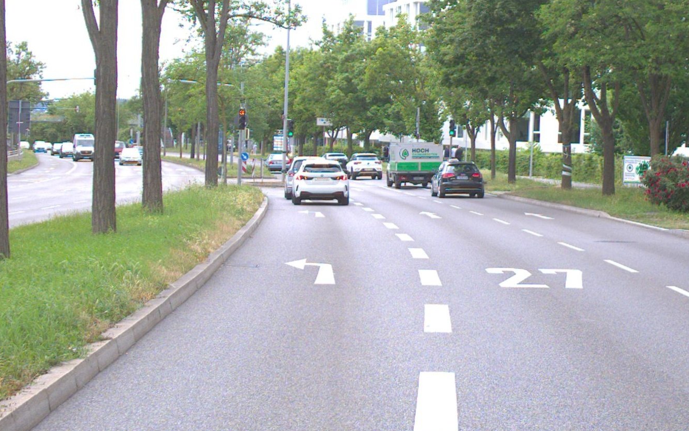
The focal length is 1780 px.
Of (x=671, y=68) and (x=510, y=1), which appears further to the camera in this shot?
(x=510, y=1)

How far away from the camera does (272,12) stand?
56.8 metres

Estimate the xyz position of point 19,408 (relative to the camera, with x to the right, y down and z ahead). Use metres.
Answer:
(-1.73, 1.02, 9.53)

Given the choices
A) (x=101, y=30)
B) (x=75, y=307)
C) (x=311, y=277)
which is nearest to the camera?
(x=75, y=307)

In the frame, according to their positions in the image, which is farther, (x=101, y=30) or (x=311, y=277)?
(x=101, y=30)

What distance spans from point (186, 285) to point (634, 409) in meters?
8.48

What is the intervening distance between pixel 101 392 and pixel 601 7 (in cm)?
4571

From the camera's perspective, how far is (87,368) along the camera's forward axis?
1142 centimetres

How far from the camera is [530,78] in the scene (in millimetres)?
68650

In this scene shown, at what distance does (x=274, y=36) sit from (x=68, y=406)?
57.4 meters

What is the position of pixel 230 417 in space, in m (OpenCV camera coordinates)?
(-0.66, 1.16, 10.34)

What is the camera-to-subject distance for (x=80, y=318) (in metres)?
13.3

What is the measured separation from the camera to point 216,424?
33.1 ft

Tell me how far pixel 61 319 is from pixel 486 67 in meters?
58.5

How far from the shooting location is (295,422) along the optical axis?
10146mm

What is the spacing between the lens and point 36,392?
33.4 feet

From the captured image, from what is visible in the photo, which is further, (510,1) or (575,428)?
(510,1)

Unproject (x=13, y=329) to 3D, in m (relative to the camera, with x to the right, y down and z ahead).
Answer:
(-2.11, 0.72, 11.43)

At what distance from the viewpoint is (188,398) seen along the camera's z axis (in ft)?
36.6

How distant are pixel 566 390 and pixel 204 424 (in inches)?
109

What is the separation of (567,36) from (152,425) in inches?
1852

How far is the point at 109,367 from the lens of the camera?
12.4 metres

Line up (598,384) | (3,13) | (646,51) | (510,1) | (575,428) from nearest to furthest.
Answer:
(575,428) → (598,384) → (3,13) → (646,51) → (510,1)
